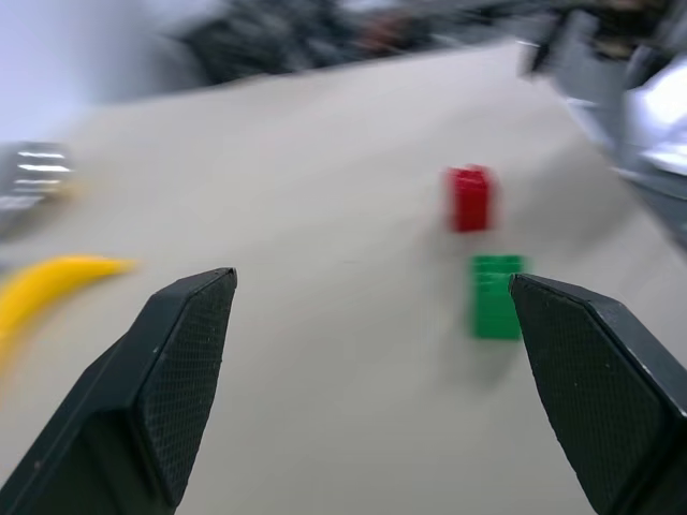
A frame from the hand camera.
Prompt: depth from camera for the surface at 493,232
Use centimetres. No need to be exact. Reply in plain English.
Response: The camera is separated from the surface at 493,232 by 33 cm.

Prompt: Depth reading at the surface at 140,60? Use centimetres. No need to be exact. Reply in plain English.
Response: Measured from the camera, the surface at 140,60 is 86 cm away.

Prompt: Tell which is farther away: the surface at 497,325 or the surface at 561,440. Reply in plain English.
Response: Comparing the surface at 561,440 and the surface at 497,325, the more distant object is the surface at 497,325.

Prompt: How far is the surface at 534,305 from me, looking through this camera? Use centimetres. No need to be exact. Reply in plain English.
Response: Judging by eye, the surface at 534,305 is 9 cm from the camera.

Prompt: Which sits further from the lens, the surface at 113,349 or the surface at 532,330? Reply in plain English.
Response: Given the surface at 532,330 and the surface at 113,349, the farther one from the lens is the surface at 532,330.

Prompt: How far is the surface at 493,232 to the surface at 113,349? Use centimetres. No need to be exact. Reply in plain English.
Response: Going straight from the surface at 493,232 to the surface at 113,349 covers 31 cm.

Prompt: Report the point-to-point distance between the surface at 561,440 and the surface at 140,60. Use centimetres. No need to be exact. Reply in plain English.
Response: The surface at 561,440 and the surface at 140,60 sit about 101 cm from each other.

